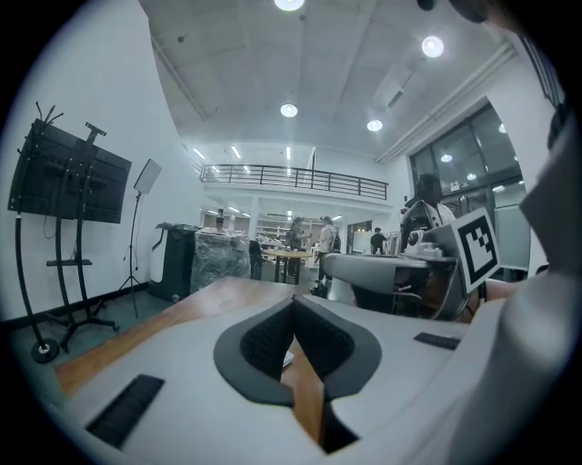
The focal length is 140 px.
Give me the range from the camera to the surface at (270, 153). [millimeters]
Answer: 6106 millimeters
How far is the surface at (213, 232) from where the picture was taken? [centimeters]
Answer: 134.9 centimeters
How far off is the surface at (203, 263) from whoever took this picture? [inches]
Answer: 48.7 inches
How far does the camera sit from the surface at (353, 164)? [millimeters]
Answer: 4962 millimeters
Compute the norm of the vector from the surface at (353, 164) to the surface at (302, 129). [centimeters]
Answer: 242.5 centimeters
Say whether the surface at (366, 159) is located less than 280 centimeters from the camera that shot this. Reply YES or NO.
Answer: NO
